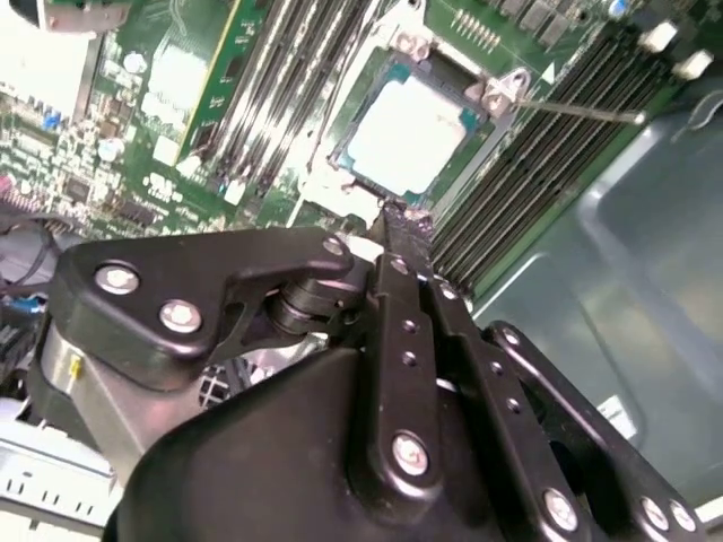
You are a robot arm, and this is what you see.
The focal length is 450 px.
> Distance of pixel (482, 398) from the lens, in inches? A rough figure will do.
Approximately 3 inches.
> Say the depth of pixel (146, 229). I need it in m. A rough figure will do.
About 0.25 meters.
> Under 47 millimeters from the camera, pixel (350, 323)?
nope
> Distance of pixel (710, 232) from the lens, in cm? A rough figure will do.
Its depth is about 16 centimeters.
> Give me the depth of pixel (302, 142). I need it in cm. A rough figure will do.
Pixel (302, 142) sits about 21 centimeters away.
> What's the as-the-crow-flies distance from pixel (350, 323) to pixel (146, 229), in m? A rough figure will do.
About 0.18 meters apart.
